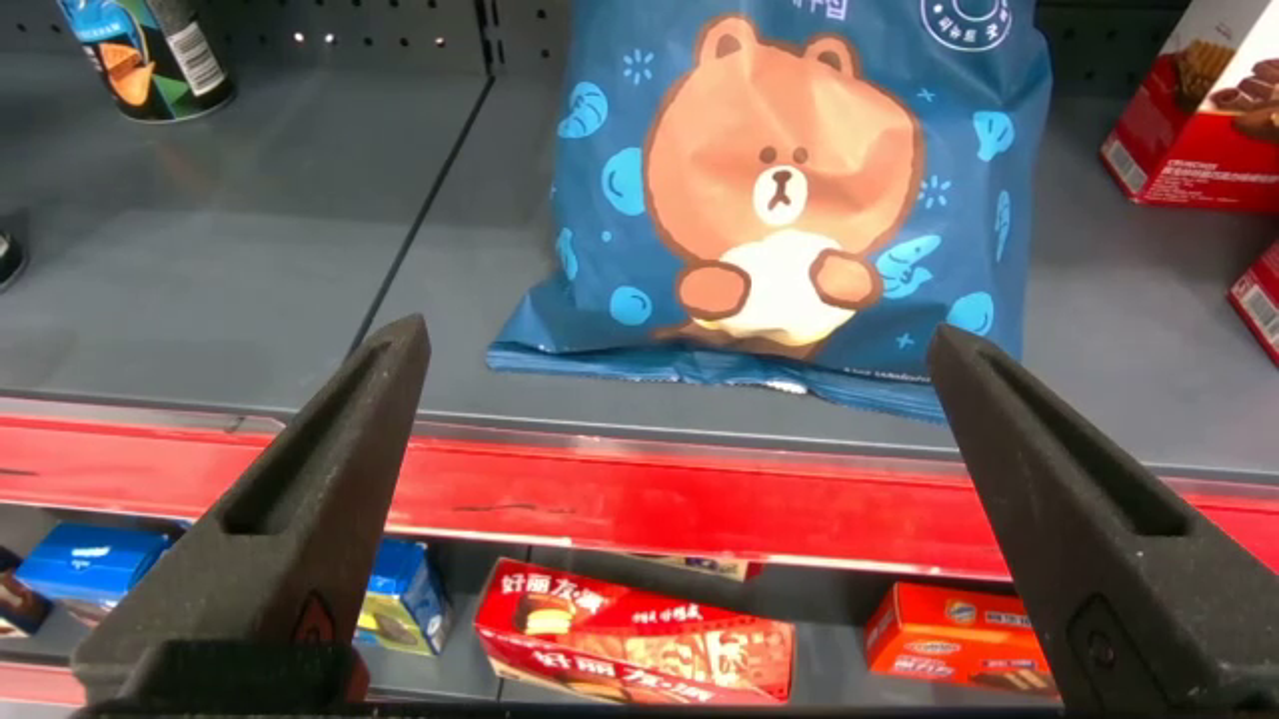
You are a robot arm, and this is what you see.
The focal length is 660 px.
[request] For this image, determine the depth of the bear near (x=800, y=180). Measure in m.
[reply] 0.174 metres.
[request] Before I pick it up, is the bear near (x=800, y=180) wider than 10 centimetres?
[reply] No.
